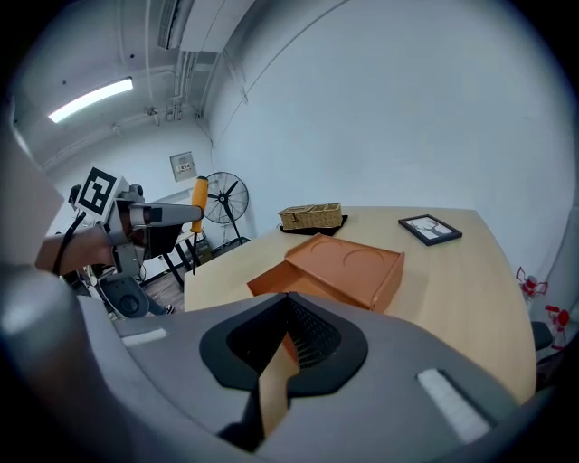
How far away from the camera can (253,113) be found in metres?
1.191

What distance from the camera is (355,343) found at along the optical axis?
0.142ft

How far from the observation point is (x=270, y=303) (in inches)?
3.42

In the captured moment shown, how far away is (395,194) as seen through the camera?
24.99 inches

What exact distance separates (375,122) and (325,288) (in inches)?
32.43

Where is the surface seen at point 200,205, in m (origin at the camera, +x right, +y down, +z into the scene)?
(-0.146, -0.035, 0.197)

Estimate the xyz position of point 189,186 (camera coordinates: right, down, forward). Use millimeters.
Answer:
(-2047, -823, 2339)

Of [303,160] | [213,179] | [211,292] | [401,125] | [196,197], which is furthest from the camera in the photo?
[213,179]

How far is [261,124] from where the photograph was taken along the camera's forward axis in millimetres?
1176

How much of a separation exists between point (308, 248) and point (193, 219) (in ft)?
0.927

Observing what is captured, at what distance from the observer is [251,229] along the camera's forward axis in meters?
2.391

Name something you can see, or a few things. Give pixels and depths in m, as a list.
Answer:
- container (335, 272): 0.255 m

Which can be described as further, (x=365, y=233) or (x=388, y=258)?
(x=365, y=233)

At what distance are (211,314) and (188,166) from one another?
3.274 m

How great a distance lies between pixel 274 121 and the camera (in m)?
1.046

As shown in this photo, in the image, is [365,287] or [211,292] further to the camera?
[211,292]

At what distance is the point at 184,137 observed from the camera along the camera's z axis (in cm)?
210.3

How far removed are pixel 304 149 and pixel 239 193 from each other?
1.368 metres
